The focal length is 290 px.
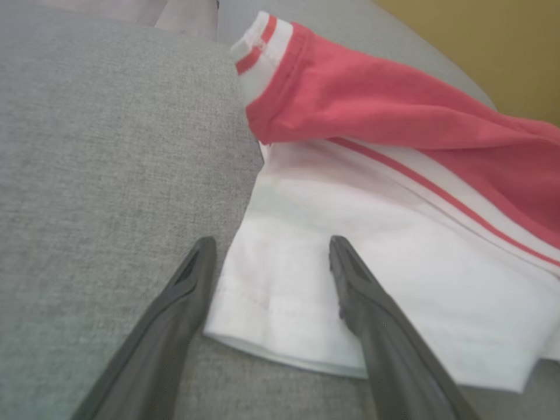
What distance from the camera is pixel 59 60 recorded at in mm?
145

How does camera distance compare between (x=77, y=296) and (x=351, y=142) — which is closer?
(x=77, y=296)

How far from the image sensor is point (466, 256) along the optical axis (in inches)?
4.67

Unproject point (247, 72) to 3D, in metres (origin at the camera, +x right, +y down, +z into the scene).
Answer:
(-0.013, -0.056, 0.117)

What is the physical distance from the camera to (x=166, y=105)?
0.487ft

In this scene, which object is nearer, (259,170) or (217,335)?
(217,335)

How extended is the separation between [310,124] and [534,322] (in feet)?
0.381

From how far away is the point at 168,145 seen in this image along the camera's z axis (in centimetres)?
12.8

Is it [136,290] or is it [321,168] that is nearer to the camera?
[136,290]

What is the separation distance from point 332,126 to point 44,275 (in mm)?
111

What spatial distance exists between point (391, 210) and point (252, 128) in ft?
0.228

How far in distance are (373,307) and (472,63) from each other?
35.27 inches

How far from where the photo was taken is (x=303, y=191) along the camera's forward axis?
123 millimetres

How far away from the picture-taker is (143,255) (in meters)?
0.090

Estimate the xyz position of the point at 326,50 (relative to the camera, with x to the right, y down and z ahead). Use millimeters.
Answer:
(20, -70, 127)

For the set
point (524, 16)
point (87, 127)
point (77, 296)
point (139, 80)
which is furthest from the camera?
point (524, 16)

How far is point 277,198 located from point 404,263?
0.057 meters

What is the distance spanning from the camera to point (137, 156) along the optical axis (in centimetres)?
11.7

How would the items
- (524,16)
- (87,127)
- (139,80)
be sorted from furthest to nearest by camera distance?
(524,16) → (139,80) → (87,127)

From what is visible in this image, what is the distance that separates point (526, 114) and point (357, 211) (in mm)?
691

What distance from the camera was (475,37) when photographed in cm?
73.7

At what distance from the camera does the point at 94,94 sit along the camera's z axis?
0.444 feet

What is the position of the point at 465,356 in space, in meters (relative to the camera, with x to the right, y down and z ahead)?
(0.065, 0.051, 0.097)
